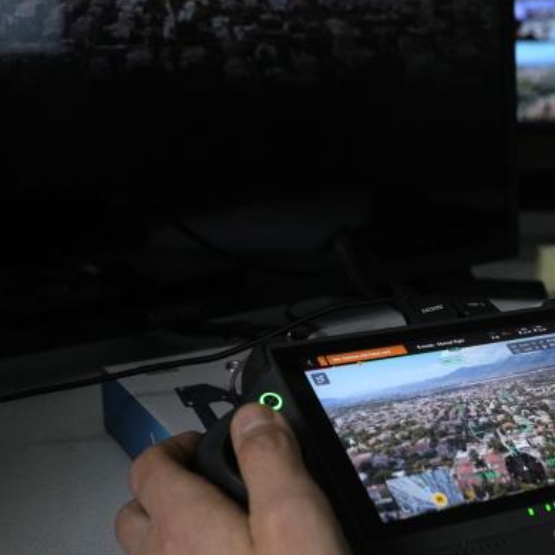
**Give an estimate of the distance between the blue box on desk at (162, 402) and the large monitor at (24, 46). (in inches) Return JSON.**
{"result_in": 10.7}

**Give me the depth of the large monitor at (24, 46). (in inches) Return JSON.**
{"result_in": 41.4}

**So how far away from us is the blue box on desk at (162, 402) in this picture, in inches? Return JSON.**
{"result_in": 38.9}

